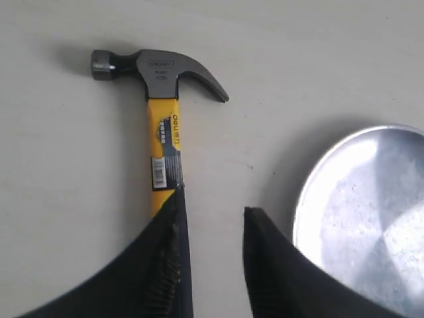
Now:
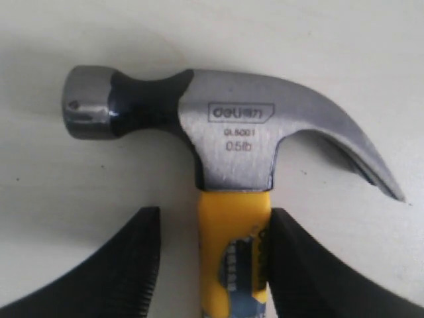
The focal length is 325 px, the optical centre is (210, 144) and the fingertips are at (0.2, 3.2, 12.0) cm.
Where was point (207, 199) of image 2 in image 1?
[150, 102]
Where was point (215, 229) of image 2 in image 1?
[154, 115]
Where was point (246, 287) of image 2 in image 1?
[169, 141]
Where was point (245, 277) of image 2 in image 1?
[168, 136]
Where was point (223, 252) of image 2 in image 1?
[158, 125]
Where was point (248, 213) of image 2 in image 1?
[167, 107]
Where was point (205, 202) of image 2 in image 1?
[149, 103]
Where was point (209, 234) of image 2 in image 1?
[152, 117]
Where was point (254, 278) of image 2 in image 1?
[172, 137]
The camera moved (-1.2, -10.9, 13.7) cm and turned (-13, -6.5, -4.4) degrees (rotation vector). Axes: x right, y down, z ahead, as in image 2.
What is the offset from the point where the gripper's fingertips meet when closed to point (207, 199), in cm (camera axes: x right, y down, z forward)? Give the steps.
Same point in image 1: (150, 102)
Lens distortion: small
Without the rotation = (150, 102) rotated by (13, 6.5, 4.4) degrees = (192, 21)
Disparity in y = 21 - 199 = -178 px
Pixels from centre = 21 - 144 = -123 px
Depth = (focal length · move down - pixels from centre · move ahead) / disparity = (325 · (-10.9) - (-123) · 13.7) / (-178) = (-3542.5 - (-1685.1)) / (-178) = -1857.4 / (-178) = 10.4 cm
Right of the camera = (x - centre x) · depth / focal length = (207 - 210) · 10.4 / 325 = -0.1 cm
Down from the camera = (y - centre y) · depth / focal length = (199 - 144) · 10.4 / 325 = 1.8 cm
Offset = (right, down, depth) - fingertips = (-0.1, 1.8, 10.4) - (0.2, 3.2, 12.0) = (-0.3, -1.4, -1.6) cm
Is that point where the fingertips would close? no
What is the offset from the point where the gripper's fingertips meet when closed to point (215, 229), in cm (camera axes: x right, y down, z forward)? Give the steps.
Same point in image 1: (154, 115)
Lens distortion: small
Without the rotation = (154, 115) rotated by (13, 6.5, 4.4) degrees = (195, 36)
Disparity in y = 36 - 229 = -193 px
Pixels from centre = 36 - 144 = -108 px
Depth = (focal length · move down - pixels from centre · move ahead) / disparity = (325 · (-10.9) - (-108) · 13.7) / (-193) = (-3542.5 - (-1479.6)) / (-193) = -2062.9 / (-193) = 10.7 cm
Right of the camera = (x - centre x) · depth / focal length = (215 - 210) · 10.7 / 325 = 0.2 cm
Down from the camera = (y - centre y) · depth / focal length = (229 - 144) · 10.7 / 325 = 2.8 cm
Offset = (right, down, depth) - fingertips = (0.2, 2.8, 10.7) - (0.2, 3.2, 12.0) = (0.0, -0.4, -1.3) cm
Is that point where the fingertips would close? yes
